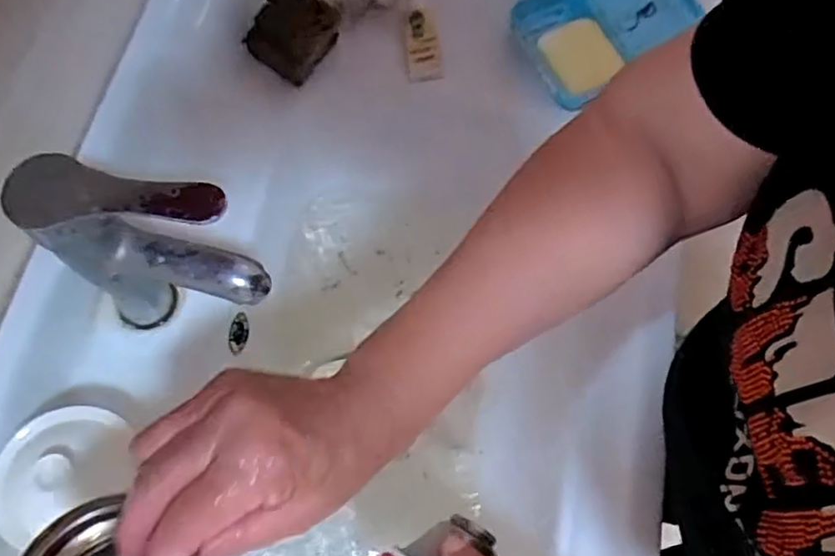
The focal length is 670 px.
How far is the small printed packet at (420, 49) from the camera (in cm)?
60.9
